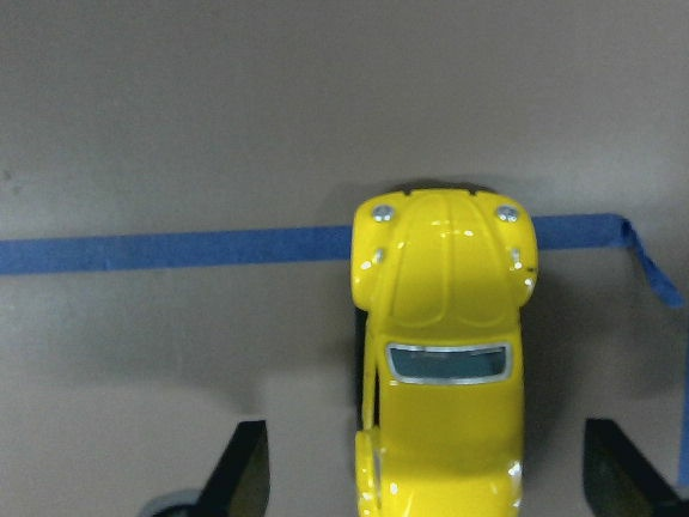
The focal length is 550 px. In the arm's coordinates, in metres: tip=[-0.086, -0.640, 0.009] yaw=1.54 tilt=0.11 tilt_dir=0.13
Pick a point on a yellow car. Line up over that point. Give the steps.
Yellow car: at (445, 259)
Spot straight below the gripper: (428, 430)
Gap right in the image ≈ 0.003 m
Gap up in the image ≈ 0.053 m
Image right, in the arm's axes = (cos(yaw), sin(yaw)) = (cos(1.54), sin(1.54)) = (0.031, 1.000)
Image up, in the arm's axes = (-sin(yaw), cos(yaw)) = (-1.000, 0.031)
Move = gap right × image right + gap up × image up = 0.003 × (0.031, 1.000) + 0.053 × (-1.000, 0.031) = (-0.053, 0.005) m
Goal = tip + move = (-0.086, -0.640) + (-0.053, 0.005) = (-0.139, -0.635) m
Distance to move = √((-0.053)² + 0.005²) = 0.053 m
Lined up before moving (within 0.02 m)? 0.053 ≥ 0.02, so no
